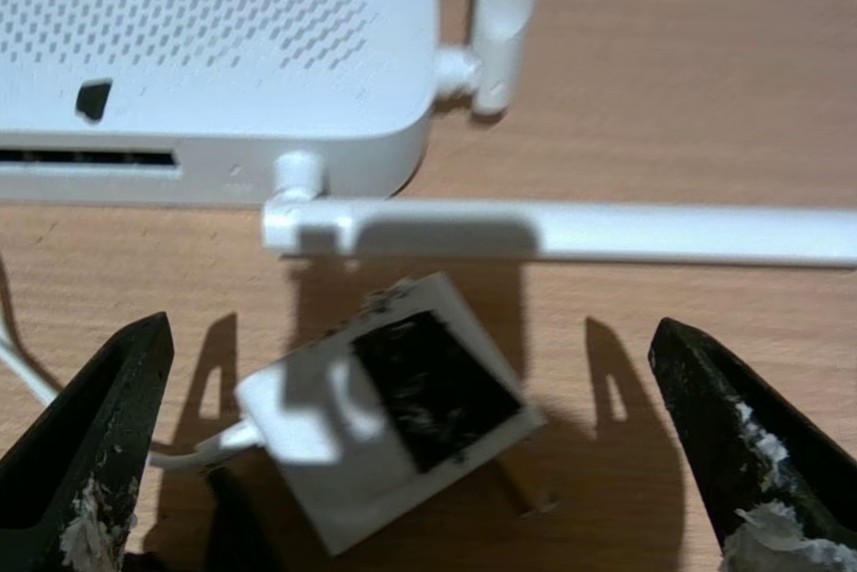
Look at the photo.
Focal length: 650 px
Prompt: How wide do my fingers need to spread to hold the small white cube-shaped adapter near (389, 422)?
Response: It's about 5.5 cm across.

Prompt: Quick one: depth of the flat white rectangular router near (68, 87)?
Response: It's about 15.4 cm away.

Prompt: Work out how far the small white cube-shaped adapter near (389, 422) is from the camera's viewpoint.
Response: Roughly 13.9 cm from the viewpoint.

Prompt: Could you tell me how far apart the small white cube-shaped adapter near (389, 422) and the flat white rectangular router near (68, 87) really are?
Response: 11.0 cm or so.

